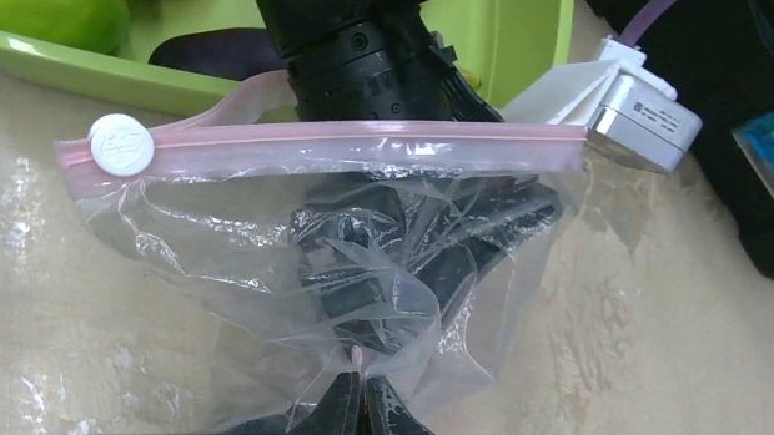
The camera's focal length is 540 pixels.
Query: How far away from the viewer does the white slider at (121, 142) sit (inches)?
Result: Estimated at 5.7 in.
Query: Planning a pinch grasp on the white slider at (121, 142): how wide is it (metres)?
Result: About 0.018 m, judging by the image.
